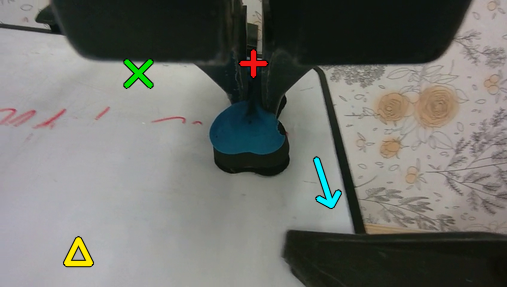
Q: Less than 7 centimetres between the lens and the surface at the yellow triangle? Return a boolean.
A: False
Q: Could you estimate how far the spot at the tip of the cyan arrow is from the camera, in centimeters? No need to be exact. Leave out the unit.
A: 13
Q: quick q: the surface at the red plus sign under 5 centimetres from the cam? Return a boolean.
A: False
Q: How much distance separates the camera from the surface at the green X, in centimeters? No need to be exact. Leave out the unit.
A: 17
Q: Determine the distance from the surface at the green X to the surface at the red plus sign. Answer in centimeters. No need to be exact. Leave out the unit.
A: 10
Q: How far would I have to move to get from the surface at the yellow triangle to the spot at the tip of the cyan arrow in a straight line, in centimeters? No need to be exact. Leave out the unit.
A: 11
